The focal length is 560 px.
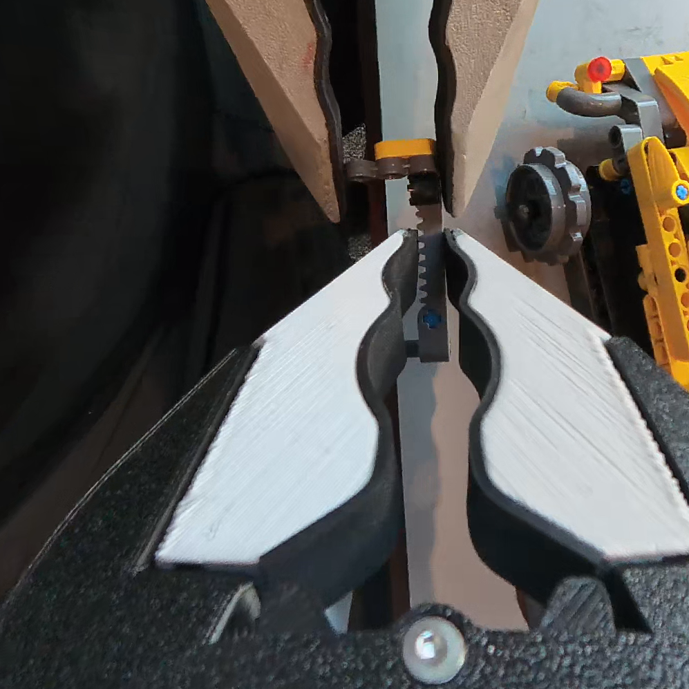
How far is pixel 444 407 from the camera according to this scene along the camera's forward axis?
0.20 metres

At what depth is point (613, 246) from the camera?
0.18m

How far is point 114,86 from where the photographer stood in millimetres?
193

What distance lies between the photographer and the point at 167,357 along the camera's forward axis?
0.27 m

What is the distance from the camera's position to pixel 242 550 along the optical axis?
2.73 inches

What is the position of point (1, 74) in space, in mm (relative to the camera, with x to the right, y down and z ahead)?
(-88, -73, 159)

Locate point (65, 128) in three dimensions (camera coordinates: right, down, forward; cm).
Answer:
(-8.1, -6.7, 18.0)

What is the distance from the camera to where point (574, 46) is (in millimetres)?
197

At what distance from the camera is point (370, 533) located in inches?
2.89

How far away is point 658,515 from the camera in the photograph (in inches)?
2.55
